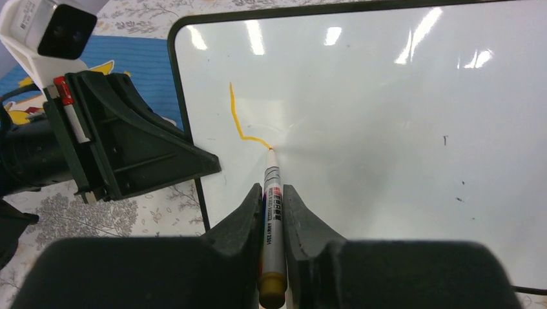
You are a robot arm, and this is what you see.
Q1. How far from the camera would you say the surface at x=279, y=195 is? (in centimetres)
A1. 13.4 cm.

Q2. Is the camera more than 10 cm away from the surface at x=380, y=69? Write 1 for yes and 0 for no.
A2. 1

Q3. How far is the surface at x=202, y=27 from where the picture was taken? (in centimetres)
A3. 19.2 cm.

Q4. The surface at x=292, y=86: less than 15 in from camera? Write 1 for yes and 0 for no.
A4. 1

